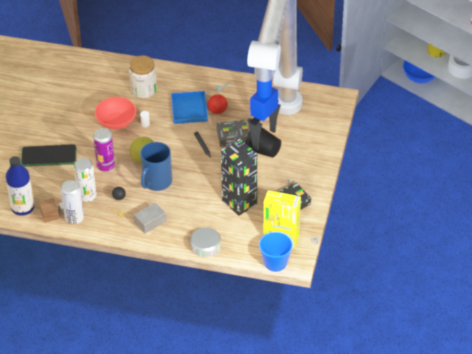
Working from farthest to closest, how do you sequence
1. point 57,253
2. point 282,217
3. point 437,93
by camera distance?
point 437,93 → point 57,253 → point 282,217

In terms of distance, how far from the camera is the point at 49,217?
13.948 feet

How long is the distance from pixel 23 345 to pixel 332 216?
1157mm

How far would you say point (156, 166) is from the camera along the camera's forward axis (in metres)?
4.260

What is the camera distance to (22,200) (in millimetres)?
4232

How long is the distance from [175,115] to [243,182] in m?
0.459

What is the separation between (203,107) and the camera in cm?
456.1

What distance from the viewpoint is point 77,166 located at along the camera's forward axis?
4221 millimetres

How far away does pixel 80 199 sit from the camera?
13.783ft

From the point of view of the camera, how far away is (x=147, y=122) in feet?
14.770

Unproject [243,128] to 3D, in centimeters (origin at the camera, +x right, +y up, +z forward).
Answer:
(2.1, 14.3, 446.1)

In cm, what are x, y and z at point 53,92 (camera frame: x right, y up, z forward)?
(-55.8, 25.8, 461.4)

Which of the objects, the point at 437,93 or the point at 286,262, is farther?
the point at 437,93

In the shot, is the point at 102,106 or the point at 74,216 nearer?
the point at 74,216

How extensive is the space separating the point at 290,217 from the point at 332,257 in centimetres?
103.5

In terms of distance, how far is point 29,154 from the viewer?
14.526 feet

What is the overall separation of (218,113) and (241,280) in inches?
29.48
